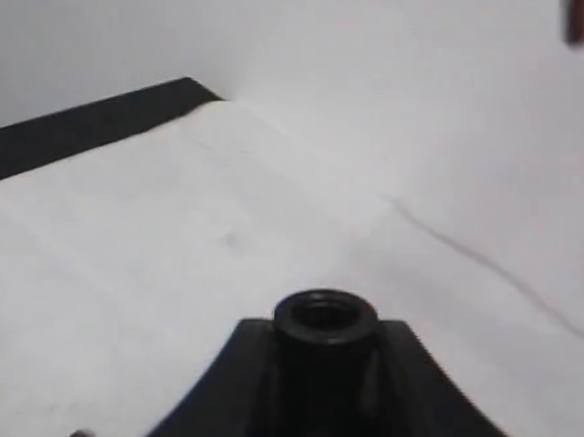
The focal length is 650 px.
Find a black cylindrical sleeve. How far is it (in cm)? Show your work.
Location: (323, 432)
Endpoints: (274, 401), (376, 400)
Size in the image = sqrt((376 - 274)**2 + (401 - 400)**2) = 102 px
True size ~ 1.6 cm
Distance from the camera = focal length * true size / size in the image = 650 * 1.6 / 102 = 10.2 cm
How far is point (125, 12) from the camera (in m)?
0.838
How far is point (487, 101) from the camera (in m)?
0.677
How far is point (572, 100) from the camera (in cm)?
64.1
